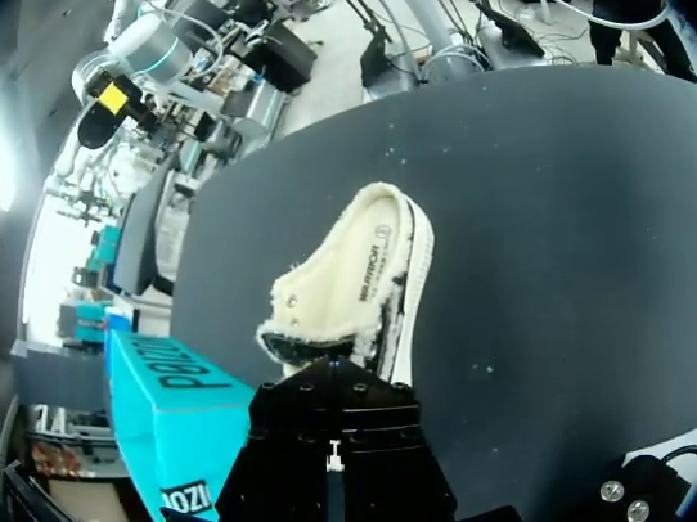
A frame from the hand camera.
Would point column 392, row 145 be more than 7.7 inches from the camera in this shot? (yes/no) Yes.
Which one is deeper in the image, point column 311, row 287 or point column 180, row 233? Point column 180, row 233.
Looking at this photo, what's the depth of point column 219, row 212? 19.8 inches.
Which is the more distant of point column 364, row 112 and the teal shoebox at pixel column 165, row 399? Point column 364, row 112.
